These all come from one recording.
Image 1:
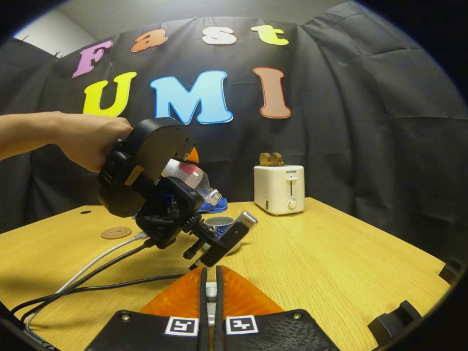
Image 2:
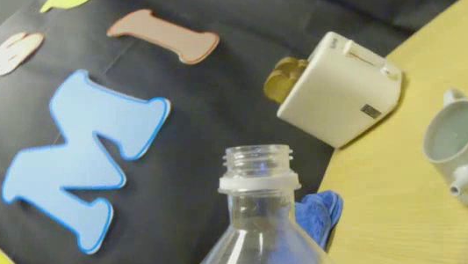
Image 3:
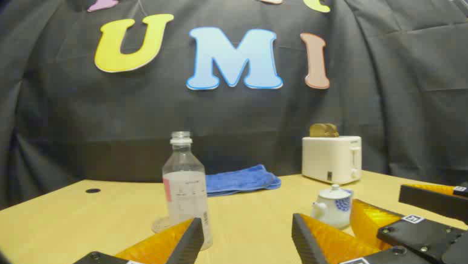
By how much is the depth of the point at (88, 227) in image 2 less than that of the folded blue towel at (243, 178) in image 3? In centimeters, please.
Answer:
14.3 cm
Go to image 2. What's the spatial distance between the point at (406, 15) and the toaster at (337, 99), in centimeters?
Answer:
39.3 cm
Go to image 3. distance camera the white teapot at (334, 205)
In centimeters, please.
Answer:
28.1 cm
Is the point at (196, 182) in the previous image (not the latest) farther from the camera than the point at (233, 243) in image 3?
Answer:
Yes
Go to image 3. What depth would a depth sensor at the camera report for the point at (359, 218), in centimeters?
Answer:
12.3 cm
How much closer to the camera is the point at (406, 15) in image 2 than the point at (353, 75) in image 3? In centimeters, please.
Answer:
28.3 cm
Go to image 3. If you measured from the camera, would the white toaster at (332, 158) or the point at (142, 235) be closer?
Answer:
The point at (142, 235)
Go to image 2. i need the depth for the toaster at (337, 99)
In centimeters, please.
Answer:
45.9 cm
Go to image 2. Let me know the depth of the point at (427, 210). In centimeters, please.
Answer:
23.4 cm
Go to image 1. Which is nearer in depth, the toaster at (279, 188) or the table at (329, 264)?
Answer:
The table
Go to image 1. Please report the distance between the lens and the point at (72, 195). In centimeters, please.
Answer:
68.7 cm
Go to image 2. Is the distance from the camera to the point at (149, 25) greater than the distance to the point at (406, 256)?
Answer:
Yes
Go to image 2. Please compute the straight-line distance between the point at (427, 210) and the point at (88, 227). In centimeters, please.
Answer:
59.6 cm
